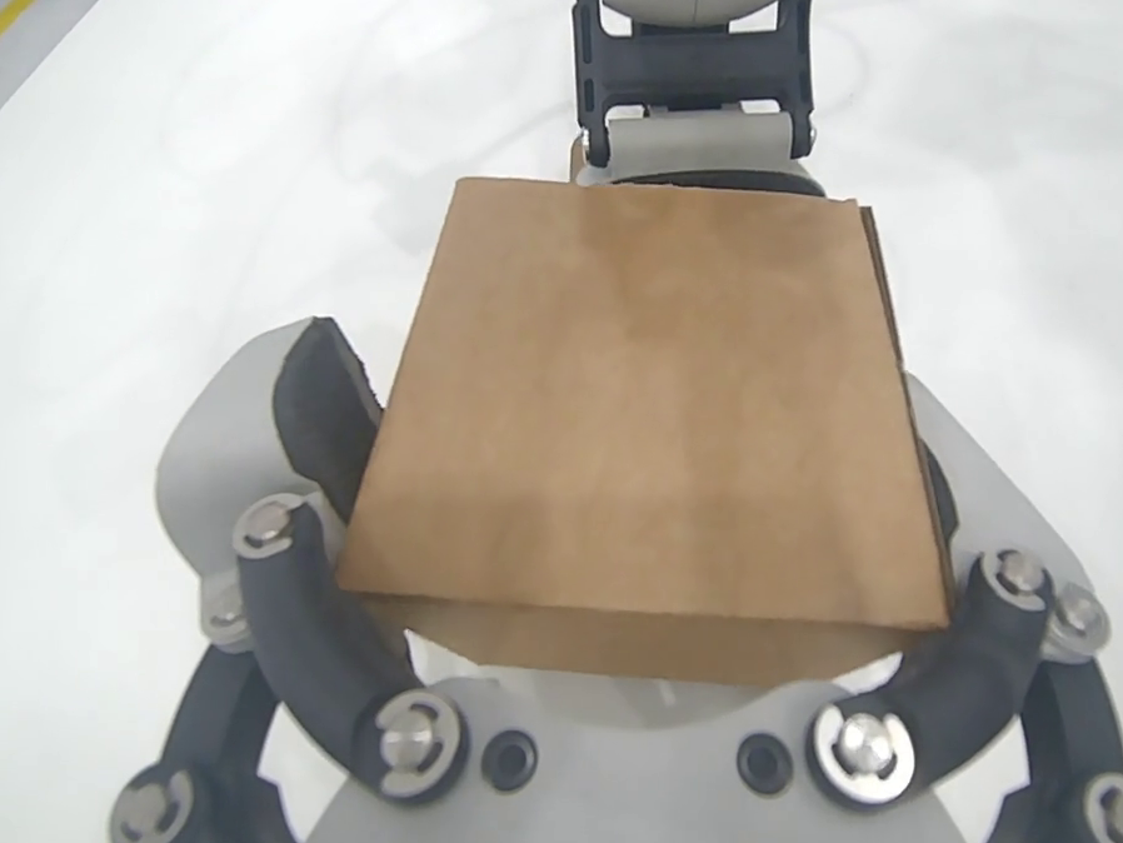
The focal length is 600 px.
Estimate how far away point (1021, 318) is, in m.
0.199
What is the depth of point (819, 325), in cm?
10.0
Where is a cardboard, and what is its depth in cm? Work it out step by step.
Position in the image: (647, 452)
Opposite edges: (386, 412), (919, 451)
Size in the image = sqrt((919 - 386)^2 + (451 - 412)^2) = 534 px
True size ≈ 8.3 cm
Depth = focal length * true size / size in the image = 600 * 8.3 / 534 = 9.3 cm
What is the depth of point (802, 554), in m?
0.081
